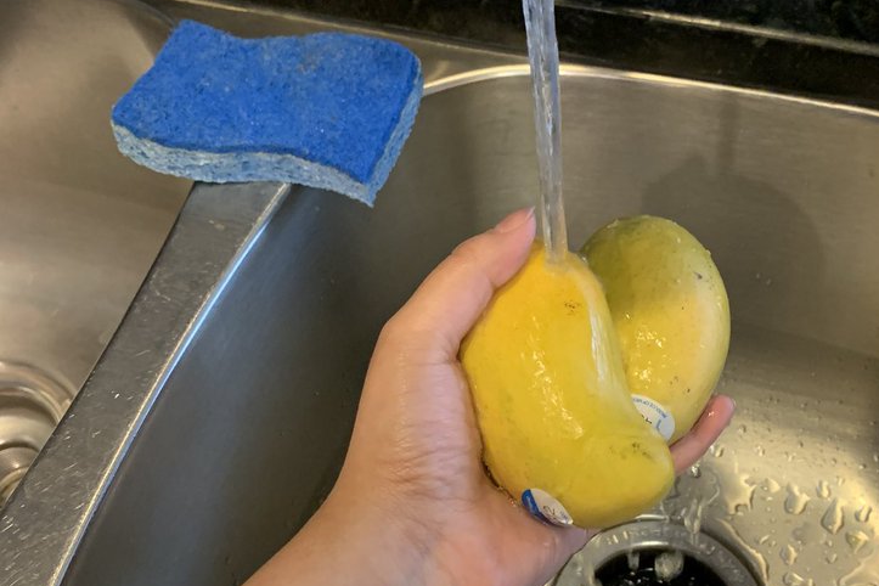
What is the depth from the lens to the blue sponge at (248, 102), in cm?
63.9
